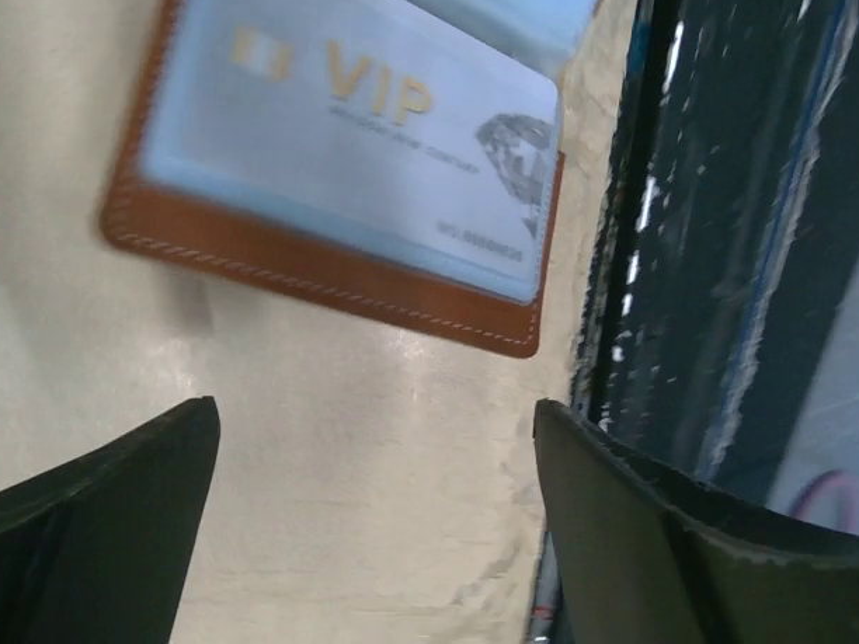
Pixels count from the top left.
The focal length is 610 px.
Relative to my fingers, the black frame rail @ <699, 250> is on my right.
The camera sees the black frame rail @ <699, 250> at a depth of 21.6 cm.
